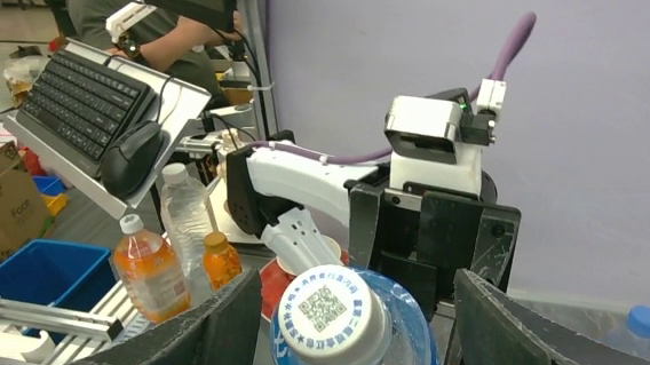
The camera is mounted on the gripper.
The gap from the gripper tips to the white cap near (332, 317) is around 2.3cm.
